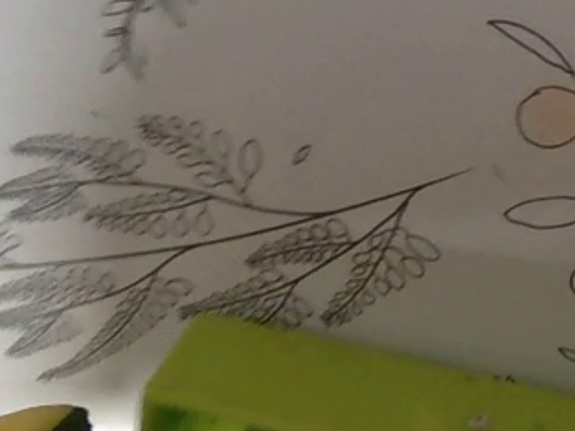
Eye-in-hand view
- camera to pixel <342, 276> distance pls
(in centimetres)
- About 10 cm from the camera.
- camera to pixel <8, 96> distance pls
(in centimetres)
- About 10 cm from the camera.
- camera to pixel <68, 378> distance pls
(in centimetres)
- About 11 cm from the camera.
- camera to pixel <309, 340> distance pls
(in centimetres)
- About 10 cm from the camera.
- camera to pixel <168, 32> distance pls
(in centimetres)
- About 9 cm from the camera.
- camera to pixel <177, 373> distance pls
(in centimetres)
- About 9 cm from the camera.
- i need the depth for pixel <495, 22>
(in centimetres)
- About 8 cm from the camera.
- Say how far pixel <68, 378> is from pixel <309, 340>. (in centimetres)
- It comes to 4 cm.
